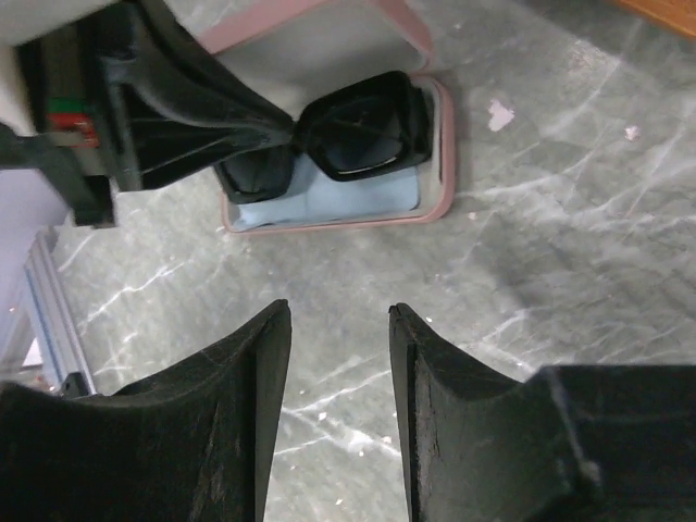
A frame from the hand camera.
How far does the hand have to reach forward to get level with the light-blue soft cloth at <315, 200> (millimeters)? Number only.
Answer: 106
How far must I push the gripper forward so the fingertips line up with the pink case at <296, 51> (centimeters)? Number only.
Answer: 10.5
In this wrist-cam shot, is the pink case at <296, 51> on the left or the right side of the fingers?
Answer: left
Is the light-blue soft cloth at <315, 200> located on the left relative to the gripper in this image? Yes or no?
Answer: Yes
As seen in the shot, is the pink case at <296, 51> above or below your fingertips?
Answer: Above
